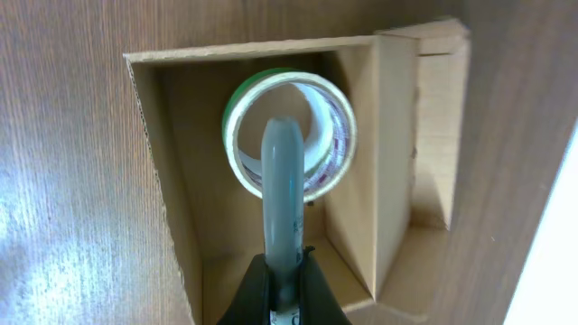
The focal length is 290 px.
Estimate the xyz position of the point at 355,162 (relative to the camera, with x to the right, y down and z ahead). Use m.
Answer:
(0.051, 0.001, 0.217)

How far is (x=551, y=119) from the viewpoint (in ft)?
1.163

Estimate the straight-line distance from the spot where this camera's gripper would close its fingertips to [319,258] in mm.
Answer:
199

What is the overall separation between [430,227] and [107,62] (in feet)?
1.129

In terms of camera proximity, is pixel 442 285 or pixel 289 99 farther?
pixel 442 285

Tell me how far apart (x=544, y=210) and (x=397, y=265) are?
282mm

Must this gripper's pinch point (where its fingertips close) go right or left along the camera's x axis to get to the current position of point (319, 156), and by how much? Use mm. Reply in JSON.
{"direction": "right", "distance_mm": 27}

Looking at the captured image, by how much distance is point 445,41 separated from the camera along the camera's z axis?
259 millimetres

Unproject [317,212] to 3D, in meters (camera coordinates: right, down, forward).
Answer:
(0.032, 0.053, 0.302)

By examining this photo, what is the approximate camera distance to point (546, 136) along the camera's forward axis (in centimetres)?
36.0

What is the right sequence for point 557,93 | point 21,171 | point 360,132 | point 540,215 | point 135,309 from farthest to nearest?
point 540,215 → point 557,93 → point 135,309 → point 21,171 → point 360,132

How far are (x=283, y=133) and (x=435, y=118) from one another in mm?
258

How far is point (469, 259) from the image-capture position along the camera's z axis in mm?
385

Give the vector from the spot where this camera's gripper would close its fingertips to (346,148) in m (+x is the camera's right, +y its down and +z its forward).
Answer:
(0.043, -0.044, 0.113)

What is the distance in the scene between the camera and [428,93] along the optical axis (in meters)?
0.281

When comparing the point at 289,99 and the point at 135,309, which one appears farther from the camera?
the point at 135,309

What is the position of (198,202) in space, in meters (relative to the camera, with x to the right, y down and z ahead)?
(-0.081, 0.038, 0.270)

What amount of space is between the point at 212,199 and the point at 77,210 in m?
0.112

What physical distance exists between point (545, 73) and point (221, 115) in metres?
0.367

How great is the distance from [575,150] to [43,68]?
56.9 centimetres

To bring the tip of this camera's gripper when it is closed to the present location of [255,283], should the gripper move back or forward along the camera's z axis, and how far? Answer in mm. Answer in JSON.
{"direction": "back", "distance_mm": 22}

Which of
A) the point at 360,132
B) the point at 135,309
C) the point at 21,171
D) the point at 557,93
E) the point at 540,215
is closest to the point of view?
the point at 360,132

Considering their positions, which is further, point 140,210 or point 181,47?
point 140,210

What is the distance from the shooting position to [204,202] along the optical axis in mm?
271

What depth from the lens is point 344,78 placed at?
0.208 m

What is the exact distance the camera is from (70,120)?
0.743 ft

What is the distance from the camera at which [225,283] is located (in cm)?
26.2
